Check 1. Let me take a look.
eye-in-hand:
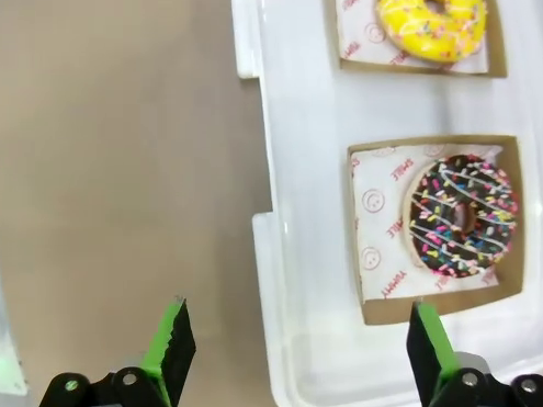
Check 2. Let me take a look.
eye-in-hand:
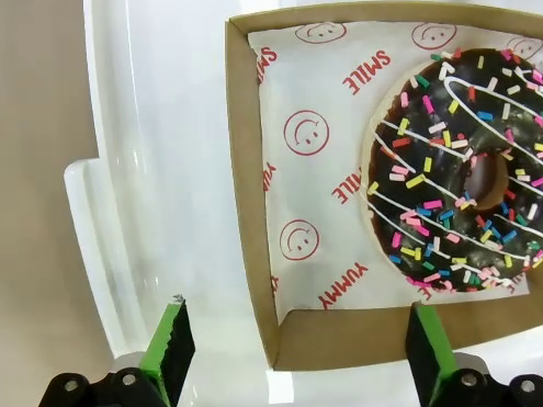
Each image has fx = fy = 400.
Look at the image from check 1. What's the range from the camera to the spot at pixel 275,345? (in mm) Estimated at 284 millimeters.
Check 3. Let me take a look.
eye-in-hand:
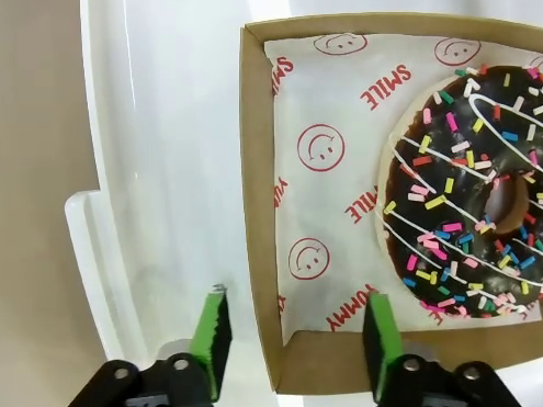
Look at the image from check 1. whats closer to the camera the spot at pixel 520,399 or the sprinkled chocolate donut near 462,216 The spot at pixel 520,399 is closer to the camera.
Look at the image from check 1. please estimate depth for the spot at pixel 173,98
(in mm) Looks like 296 millimeters.
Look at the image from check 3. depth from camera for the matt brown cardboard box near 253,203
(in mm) Close to 134 millimeters.
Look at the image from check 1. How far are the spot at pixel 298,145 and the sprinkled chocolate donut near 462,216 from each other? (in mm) About 132 millimeters, straight-line.
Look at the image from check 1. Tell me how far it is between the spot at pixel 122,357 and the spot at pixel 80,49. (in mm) Around 263 millimeters.
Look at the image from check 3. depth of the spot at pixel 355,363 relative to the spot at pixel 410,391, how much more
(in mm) It's 65 millimeters deeper.
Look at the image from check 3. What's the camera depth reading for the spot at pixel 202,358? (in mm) Roughly 109 millimeters.
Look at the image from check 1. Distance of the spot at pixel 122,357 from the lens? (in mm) Around 308 millimeters.
